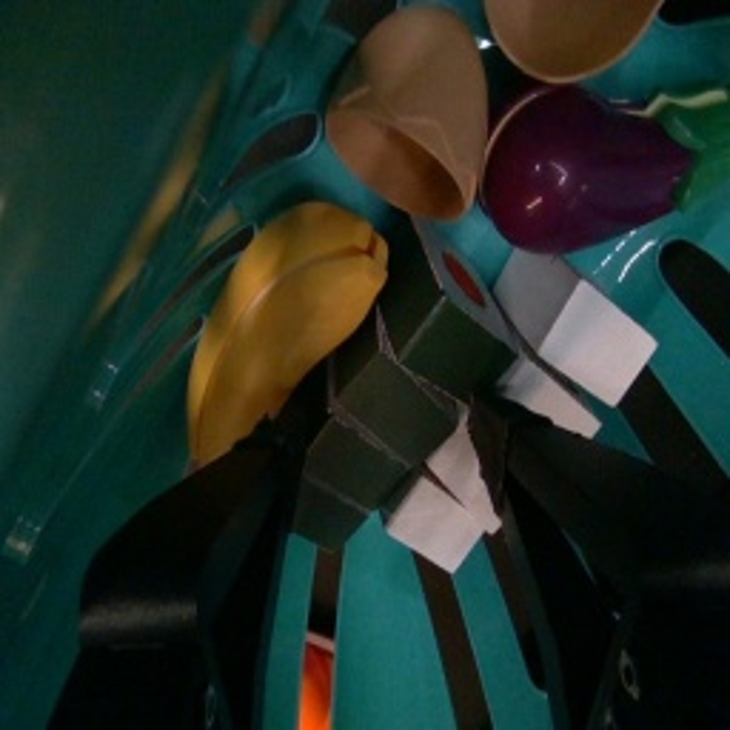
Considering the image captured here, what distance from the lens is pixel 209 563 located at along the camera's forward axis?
7.2 centimetres

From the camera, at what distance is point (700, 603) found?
0.071 metres

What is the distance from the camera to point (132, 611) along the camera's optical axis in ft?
0.227

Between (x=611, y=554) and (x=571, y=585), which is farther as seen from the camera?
(x=571, y=585)

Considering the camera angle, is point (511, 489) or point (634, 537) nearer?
point (634, 537)

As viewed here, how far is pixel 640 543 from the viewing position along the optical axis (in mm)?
72

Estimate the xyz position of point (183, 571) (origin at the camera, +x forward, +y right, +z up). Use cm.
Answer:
(7.1, -2.9, -2.5)

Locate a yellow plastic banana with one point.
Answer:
(286, 315)

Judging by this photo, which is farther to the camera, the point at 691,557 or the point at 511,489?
the point at 511,489

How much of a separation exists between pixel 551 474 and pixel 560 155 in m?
0.062

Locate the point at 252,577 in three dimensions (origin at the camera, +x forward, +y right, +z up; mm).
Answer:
(110, -28, -40)

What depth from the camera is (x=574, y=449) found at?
0.328ft

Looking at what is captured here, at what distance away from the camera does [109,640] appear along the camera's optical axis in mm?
70

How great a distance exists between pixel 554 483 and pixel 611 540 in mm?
19

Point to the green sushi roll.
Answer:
(386, 429)

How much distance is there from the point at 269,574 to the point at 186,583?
0.142ft

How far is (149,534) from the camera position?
0.253 ft

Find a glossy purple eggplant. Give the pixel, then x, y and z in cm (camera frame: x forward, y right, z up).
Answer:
[585,166], at (11.6, 5.7, 3.8)

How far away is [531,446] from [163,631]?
0.081 meters

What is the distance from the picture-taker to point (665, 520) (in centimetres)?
7.4
